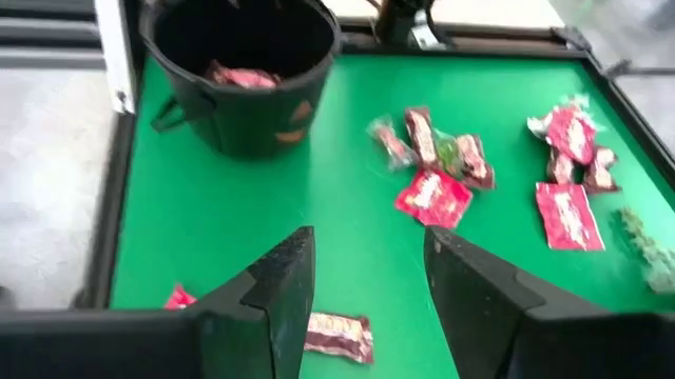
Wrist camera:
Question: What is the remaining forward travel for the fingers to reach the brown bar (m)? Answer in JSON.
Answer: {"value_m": 0.139}

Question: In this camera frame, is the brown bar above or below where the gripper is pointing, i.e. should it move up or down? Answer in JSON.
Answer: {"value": "down"}

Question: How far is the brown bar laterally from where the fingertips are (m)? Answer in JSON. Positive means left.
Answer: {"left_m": 0.008}

